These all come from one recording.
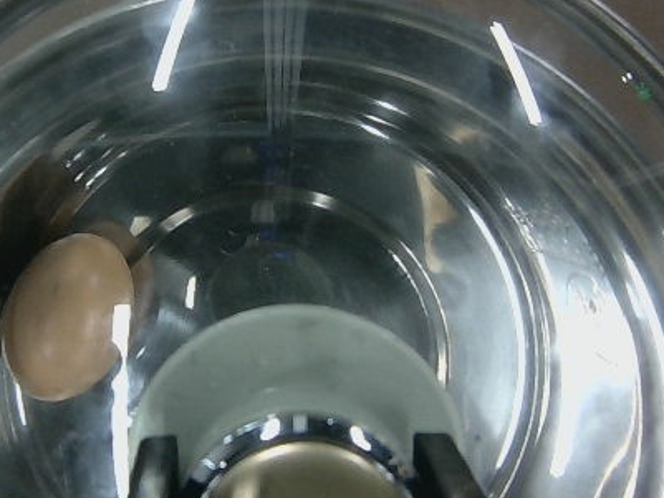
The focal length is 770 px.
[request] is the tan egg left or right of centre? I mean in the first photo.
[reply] left
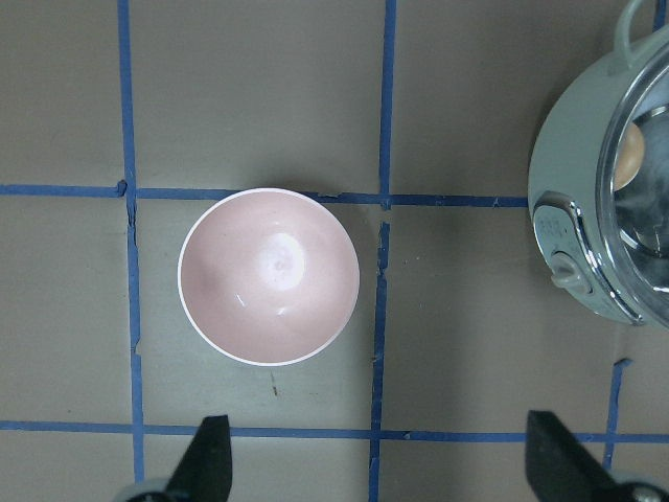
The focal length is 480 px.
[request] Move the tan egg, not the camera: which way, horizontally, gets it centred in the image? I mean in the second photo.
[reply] left
